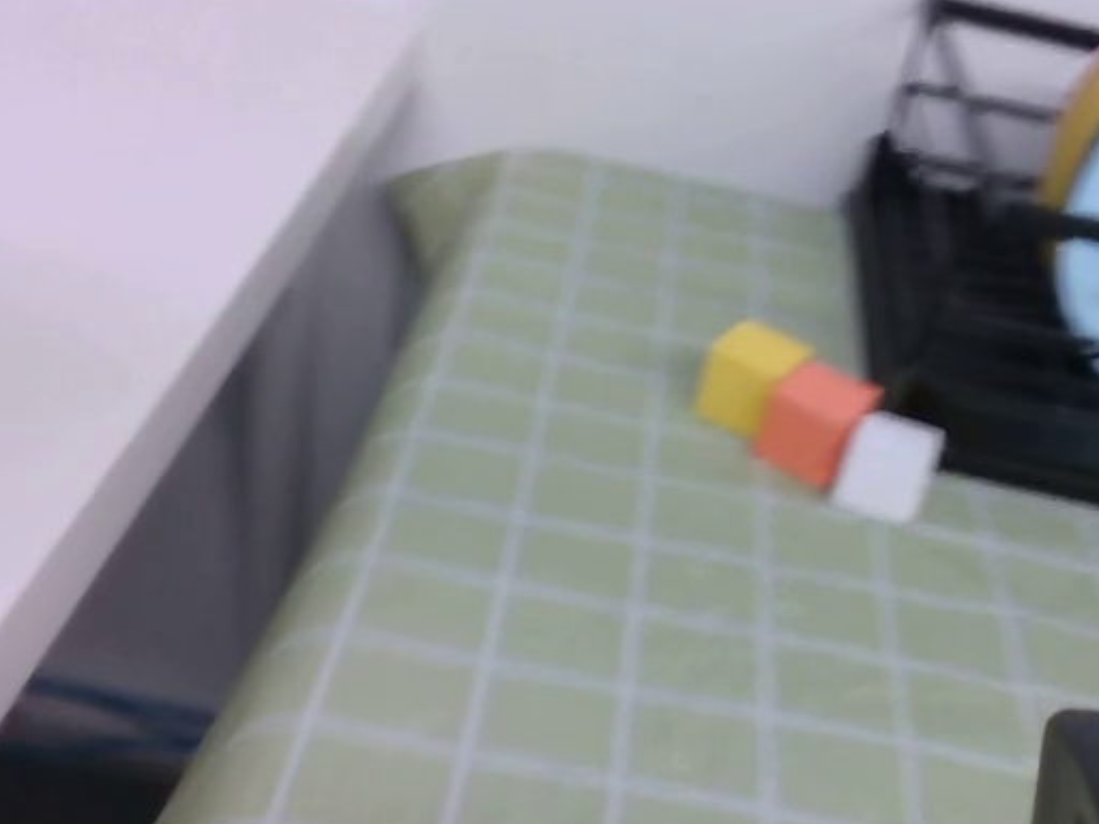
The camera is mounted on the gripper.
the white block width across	3.6 cm
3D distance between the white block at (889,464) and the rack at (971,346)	14.2 cm
